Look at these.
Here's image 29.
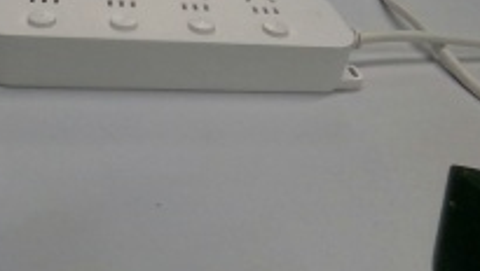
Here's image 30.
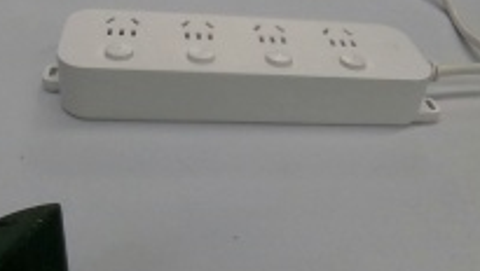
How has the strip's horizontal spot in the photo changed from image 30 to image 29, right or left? left
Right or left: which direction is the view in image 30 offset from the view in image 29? left
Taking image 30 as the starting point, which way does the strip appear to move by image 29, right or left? left
